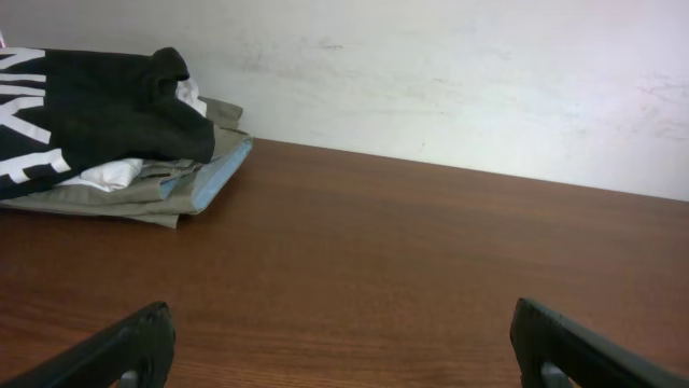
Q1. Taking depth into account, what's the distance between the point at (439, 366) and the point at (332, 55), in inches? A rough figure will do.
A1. That's roughly 18 in.

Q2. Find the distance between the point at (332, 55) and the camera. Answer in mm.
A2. Maybe 551 mm.

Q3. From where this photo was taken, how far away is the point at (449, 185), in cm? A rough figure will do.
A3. 57 cm or so.

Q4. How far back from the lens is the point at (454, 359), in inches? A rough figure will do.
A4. The depth is 11 in.

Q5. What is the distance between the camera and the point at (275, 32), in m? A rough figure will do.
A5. 0.54 m, roughly.

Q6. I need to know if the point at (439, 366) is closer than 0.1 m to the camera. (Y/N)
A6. N

